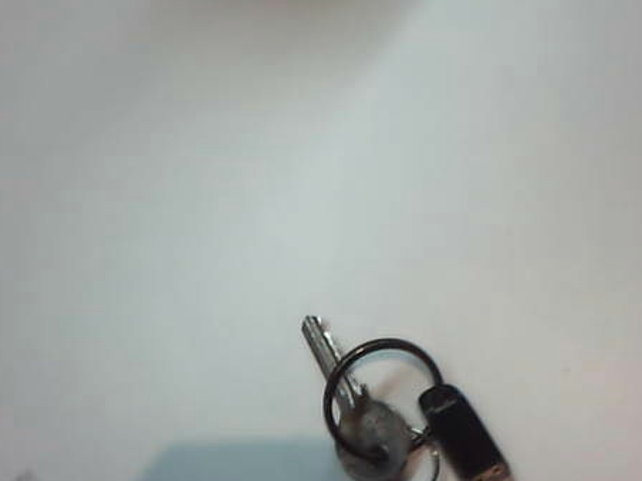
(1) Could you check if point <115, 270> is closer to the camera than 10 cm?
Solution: no
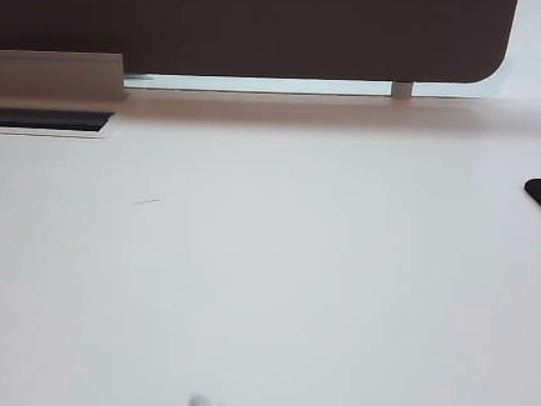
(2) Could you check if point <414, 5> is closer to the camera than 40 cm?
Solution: no
